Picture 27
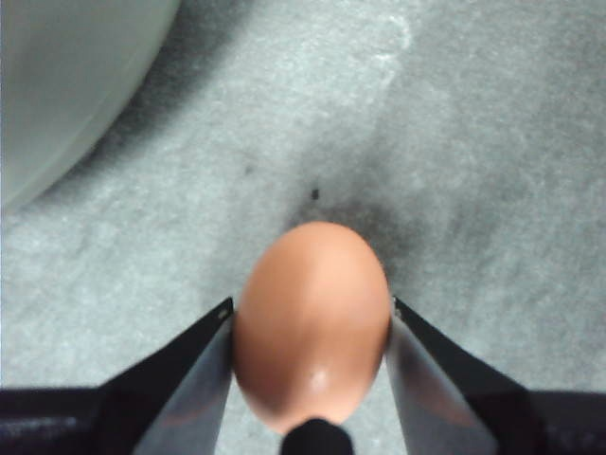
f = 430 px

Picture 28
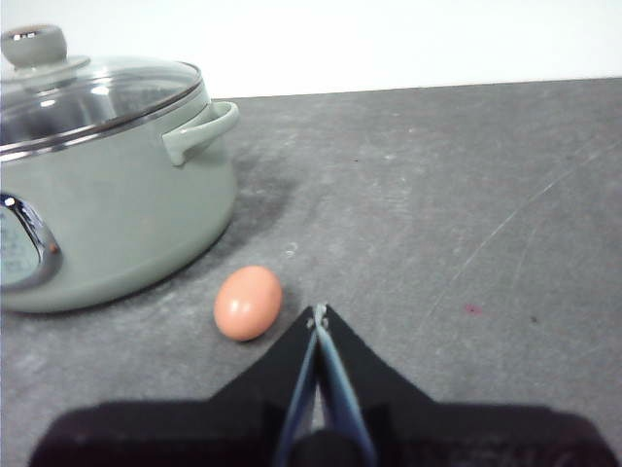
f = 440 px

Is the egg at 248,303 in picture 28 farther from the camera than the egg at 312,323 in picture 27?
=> yes
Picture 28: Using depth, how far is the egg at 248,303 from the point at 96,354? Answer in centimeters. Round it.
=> 12 cm
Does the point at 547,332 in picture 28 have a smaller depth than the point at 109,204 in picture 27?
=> no
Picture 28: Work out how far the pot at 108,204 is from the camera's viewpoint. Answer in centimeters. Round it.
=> 30 cm
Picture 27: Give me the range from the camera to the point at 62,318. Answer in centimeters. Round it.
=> 16 cm
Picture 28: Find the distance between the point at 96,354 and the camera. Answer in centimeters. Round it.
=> 31 cm
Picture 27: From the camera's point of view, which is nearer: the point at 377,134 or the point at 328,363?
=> the point at 328,363
